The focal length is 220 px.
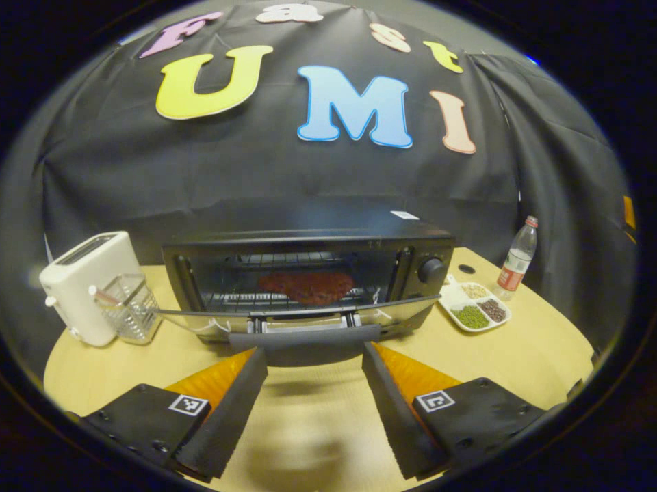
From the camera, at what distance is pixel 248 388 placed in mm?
93

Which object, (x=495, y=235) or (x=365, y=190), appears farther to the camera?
(x=495, y=235)

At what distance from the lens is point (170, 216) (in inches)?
18.43

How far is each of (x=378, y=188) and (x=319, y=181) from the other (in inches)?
6.91

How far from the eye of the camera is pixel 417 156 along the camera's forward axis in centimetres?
60.5

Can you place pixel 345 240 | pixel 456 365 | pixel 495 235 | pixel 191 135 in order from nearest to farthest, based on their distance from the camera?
pixel 345 240 → pixel 456 365 → pixel 191 135 → pixel 495 235

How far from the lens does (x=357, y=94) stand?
49.6 cm

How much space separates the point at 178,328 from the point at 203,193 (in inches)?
14.85

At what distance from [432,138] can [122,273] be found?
94.9 cm

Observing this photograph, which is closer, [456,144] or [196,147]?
[196,147]

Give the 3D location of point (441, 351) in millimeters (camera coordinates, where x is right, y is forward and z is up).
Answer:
(197, 294, -199)

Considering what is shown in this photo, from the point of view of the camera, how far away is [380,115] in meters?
0.536

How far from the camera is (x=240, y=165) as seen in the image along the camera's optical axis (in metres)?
0.488

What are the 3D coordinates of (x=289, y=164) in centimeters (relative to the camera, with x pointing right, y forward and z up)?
(-9.6, 52.5, 24.2)

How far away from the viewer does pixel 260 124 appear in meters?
0.461

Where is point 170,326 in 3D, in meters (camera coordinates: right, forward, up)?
(-0.293, 0.304, -0.173)

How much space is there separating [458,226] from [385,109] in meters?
0.527

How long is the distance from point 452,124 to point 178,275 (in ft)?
3.043

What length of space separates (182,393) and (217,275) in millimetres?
305

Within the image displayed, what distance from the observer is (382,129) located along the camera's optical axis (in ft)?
1.815

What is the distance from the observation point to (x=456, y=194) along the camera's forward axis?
2.207ft

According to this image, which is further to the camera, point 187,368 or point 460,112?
point 460,112

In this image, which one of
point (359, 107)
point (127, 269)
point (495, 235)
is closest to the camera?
point (127, 269)
